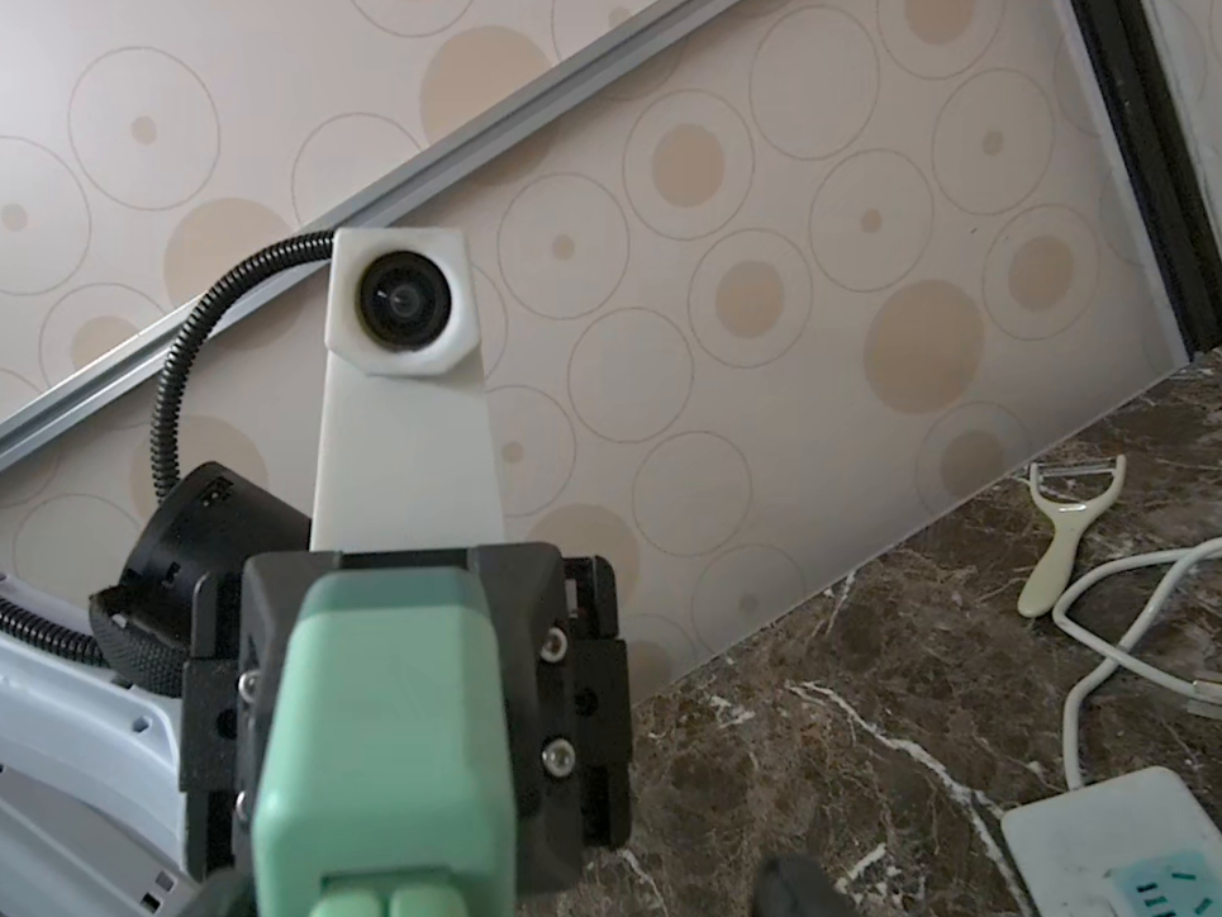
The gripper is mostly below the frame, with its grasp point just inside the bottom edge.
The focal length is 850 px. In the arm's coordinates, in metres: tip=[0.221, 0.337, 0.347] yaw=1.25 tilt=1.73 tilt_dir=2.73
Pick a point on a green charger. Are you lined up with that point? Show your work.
Green charger: pixel (376, 718)
Where the gripper would land if it went straight down: (503, 905)
Error right in the picture ≈ -0.002 m
Error up in the picture ≈ 0.002 m
Picture right, in the arm's axes = (cos(yaw), sin(yaw)) = (cos(1.25), sin(1.25)) = (0.315, 0.949)
Picture up, in the arm's axes = (-sin(yaw), cos(yaw)) = (-0.949, 0.315)
Move = error right × picture right + error up × picture up = -0.002 × (0.315, 0.949) + 0.002 × (-0.949, 0.315) = (-0.003, -0.001) m
Target = tip + move = (0.221, 0.337) + (-0.003, -0.001) = (0.218, 0.336) m
Length of the move = √((-0.003)² + (-0.001)²) = 0.003 m
Lined up (within 0.02 m)? 0.003 < 0.02, so yes
